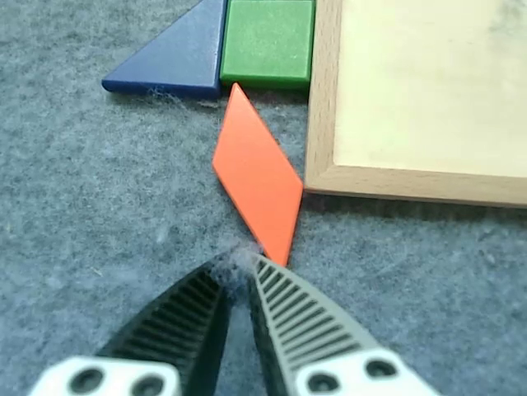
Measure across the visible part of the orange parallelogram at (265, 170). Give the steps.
Physical size ≈ 2.5 cm
Edges: (228, 194), (286, 157)
Apparent size = √((286 - 228)² + (194 - 157)²) = 69 px
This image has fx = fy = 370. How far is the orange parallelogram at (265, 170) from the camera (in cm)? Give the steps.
Distance = focal length · physical size / apparent size = 370 · 2.5 / 69 = 13.4 cm
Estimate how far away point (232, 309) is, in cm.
12.9
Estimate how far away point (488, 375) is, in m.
0.126
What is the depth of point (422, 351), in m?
0.128
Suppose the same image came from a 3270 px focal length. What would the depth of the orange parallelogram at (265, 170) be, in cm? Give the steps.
Distance = focal length · physical size / apparent size = 3270 · 2.5 / 69 = 118.5 cm
